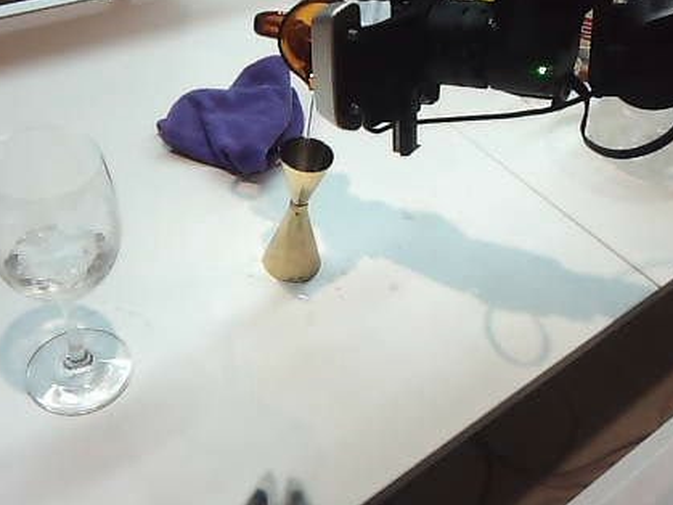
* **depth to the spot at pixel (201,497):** 0.501 m
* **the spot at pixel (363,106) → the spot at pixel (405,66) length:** 0.041 m
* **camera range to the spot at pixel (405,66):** 0.477 m
